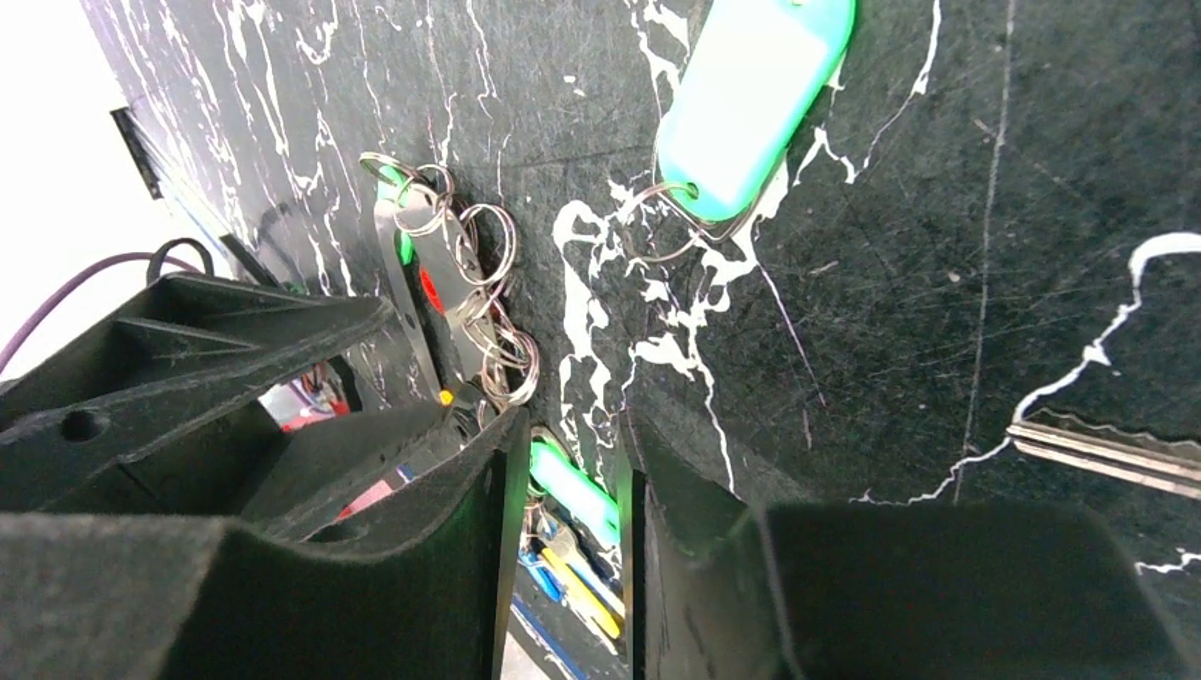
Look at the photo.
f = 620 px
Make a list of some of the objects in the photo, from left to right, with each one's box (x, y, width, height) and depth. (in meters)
- metal key ring: [358, 152, 63, 36]; 0.221 m
- green key tag: [377, 166, 38, 100]; 0.219 m
- metal key ring: [409, 164, 47, 71]; 0.187 m
- blue pen: [518, 550, 46, 52]; 0.289 m
- yellow pen: [540, 548, 80, 91]; 0.261 m
- silver key: [540, 521, 85, 97]; 0.248 m
- green key tag: [657, 0, 198, 222]; 0.096 m
- silver key: [1007, 409, 194, 91]; 0.085 m

